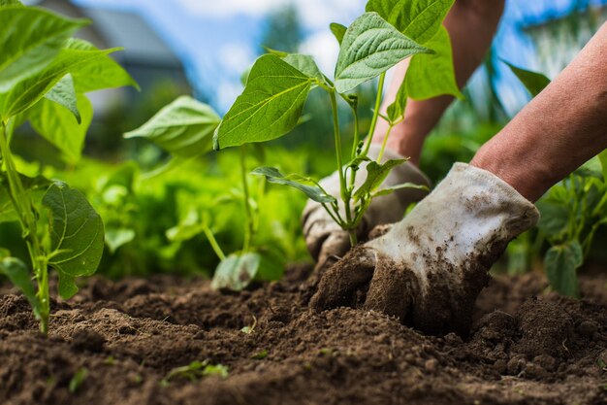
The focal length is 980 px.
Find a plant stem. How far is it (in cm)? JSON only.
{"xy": [340, 167], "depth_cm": 77.7}
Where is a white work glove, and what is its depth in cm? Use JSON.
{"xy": [432, 254], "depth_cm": 77.8}
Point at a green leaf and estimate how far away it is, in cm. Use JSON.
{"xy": [73, 235], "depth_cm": 74.3}
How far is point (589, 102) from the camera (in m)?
0.723
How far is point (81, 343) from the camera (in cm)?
68.3
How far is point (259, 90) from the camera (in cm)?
73.8
